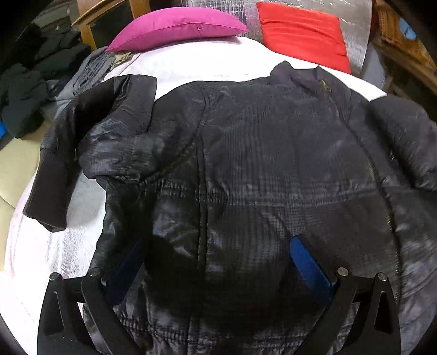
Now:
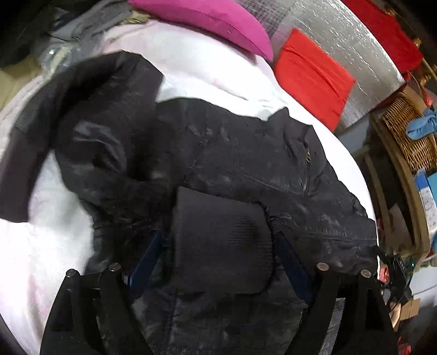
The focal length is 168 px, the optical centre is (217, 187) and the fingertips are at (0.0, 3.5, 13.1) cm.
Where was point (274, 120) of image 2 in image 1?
[276, 72]
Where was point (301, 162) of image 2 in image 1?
[321, 94]
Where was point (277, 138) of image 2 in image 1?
[286, 83]
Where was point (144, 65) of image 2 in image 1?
[137, 77]
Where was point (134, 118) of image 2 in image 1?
[138, 109]
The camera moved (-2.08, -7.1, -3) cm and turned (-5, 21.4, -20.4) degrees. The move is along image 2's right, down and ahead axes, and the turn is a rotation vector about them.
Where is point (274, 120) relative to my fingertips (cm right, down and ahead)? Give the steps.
In image 1: (276, 72)
Lens distortion: too large to triangulate
Estimated depth ≈ 29.3 cm
Right of the camera ≈ 10.9 cm
Down from the camera ≈ -13.0 cm
From the fingertips = (right, down, depth) - fingertips = (10.9, -13.0, 29.3) - (0.0, 3.5, 13.1) = (10.9, -16.5, 16.2) cm
Between the fingers? no
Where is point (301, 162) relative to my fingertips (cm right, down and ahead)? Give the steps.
In image 1: (321, 94)
Lens distortion: too large to triangulate
Estimated depth ≈ 27.2 cm
Right of the camera ≈ 15.0 cm
Down from the camera ≈ -4.5 cm
From the fingertips = (right, down, depth) - fingertips = (15.0, -4.5, 27.2) - (0.0, 3.5, 13.1) = (15.0, -8.0, 14.1) cm
Between the fingers? no
